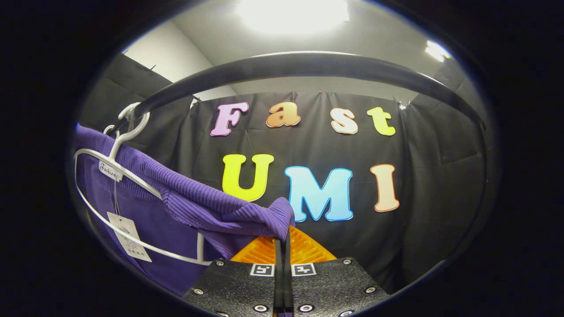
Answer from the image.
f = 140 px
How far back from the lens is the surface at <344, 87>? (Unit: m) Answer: 2.054 m
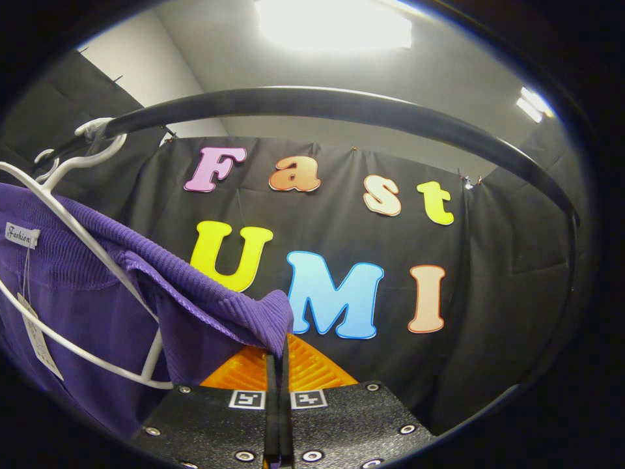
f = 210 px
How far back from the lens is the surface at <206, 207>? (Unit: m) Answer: 0.852 m
